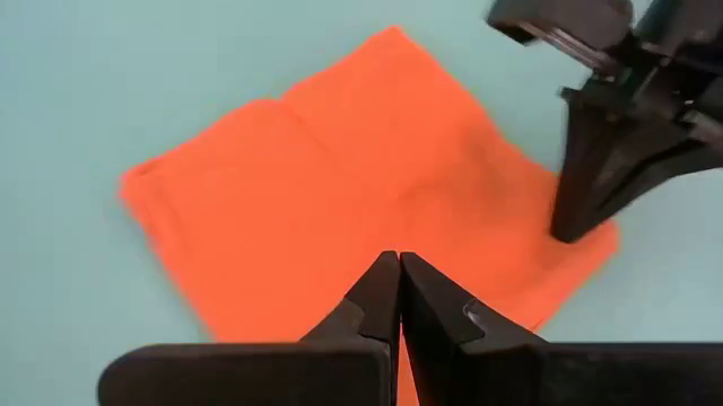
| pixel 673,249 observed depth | 0.266 m |
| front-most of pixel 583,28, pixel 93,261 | pixel 583,28 |
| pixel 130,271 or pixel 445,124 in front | pixel 130,271 |
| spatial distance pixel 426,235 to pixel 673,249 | 0.193 m |
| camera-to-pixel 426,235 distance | 0.228 m |
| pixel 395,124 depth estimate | 0.247 m |
